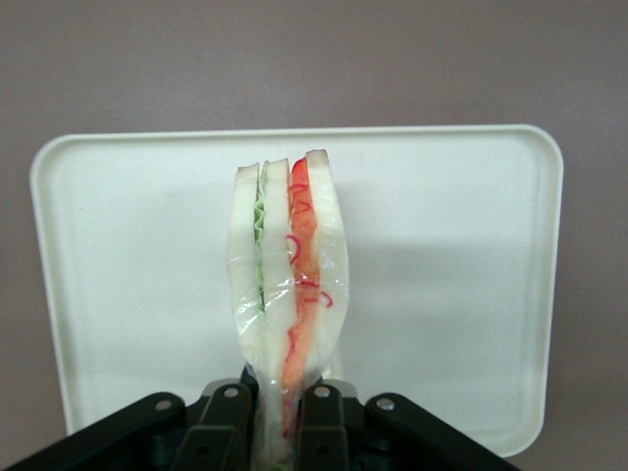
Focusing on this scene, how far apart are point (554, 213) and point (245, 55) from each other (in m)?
0.26

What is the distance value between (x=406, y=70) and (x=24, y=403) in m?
0.40

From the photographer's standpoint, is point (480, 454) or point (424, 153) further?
point (424, 153)

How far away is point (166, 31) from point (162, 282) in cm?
18.2

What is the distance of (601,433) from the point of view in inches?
12.95

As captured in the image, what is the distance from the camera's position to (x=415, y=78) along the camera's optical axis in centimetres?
27.9

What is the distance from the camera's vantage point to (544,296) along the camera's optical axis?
0.31 meters

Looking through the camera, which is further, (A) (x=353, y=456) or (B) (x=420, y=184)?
(B) (x=420, y=184)

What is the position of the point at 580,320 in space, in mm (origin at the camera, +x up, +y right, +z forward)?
(-66, 218, 313)

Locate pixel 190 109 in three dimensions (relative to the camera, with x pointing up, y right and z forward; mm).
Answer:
(96, -92, 276)

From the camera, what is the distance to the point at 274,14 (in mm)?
269

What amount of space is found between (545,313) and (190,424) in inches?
11.81

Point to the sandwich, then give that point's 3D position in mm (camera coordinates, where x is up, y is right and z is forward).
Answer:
(287, 293), at (-21, -11, 147)

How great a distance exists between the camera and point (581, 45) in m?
0.28

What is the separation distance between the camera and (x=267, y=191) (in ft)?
0.59

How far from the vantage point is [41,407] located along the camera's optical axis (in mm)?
305

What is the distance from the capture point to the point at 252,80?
275 mm
